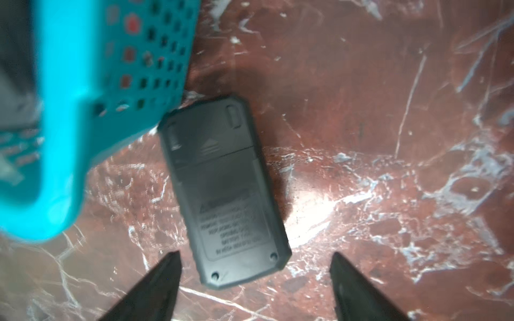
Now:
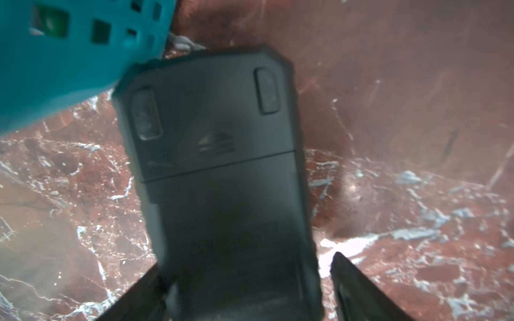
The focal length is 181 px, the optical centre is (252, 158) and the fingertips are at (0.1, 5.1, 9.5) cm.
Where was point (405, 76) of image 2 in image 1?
[321, 94]
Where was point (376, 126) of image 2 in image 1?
[312, 126]
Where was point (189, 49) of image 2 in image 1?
[195, 98]
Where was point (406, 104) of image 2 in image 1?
[326, 110]
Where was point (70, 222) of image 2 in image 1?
[124, 224]
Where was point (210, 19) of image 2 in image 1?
[205, 80]
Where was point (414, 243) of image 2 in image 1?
[360, 205]
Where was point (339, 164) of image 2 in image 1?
[295, 154]
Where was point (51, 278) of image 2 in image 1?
[109, 274]
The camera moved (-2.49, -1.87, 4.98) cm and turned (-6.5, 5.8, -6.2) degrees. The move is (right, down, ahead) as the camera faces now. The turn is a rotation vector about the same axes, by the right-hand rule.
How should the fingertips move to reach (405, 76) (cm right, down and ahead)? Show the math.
Same point in image 1: (321, 94)
Lens distortion: small
With the camera's turn undone = (321, 94) rotated by (6.5, -5.8, 6.2) degrees = (311, 80)
Parallax in x = 311 - 405 = -94 px
Pixels from centre = 311 - 252 = 59 px
Depth = (focal length * move right - pixels from centre * move ahead) / parallax = (181 * (-2.49) - 59 * 4.98) / (-94) = (-450.69 - 293.82) / (-94) = -744.51 / (-94) = 7.9 cm
Right of the camera ≈ 6.8 cm
Down from the camera ≈ -3.4 cm
Offset = (right, down, depth) - fingertips = (6.8, -3.4, 7.9) - (0.1, 5.1, 9.5) = (6.7, -8.5, -1.6) cm
Between the fingers? no
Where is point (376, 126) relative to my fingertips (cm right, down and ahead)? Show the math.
Same point in image 1: (312, 126)
Lens distortion: small
With the camera's turn undone = (312, 126) rotated by (6.5, -5.8, 6.2) degrees = (298, 111)
Parallax in x = 298 - 376 = -78 px
Pixels from centre = 298 - 252 = 46 px
Depth = (focal length * move right - pixels from centre * move ahead) / parallax = (181 * (-2.49) - 46 * 4.98) / (-78) = (-450.69 - 229.08) / (-78) = -679.77 / (-78) = 8.7 cm
Right of the camera = (x - centre x) * depth / focal length = (376 - 252) * 8.7 / 181 = 6.0 cm
Down from the camera = (y - centre y) * depth / focal length = (126 - 158) * 8.7 / 181 = -1.5 cm
Offset = (right, down, depth) - fingertips = (6.0, -1.5, 8.7) - (0.1, 5.1, 9.5) = (5.9, -6.6, -0.8) cm
Between the fingers? no
